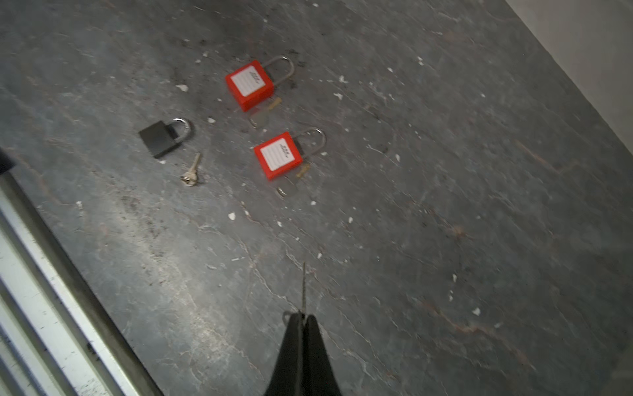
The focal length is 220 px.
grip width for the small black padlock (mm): 33
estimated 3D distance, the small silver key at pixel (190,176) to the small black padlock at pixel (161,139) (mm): 48
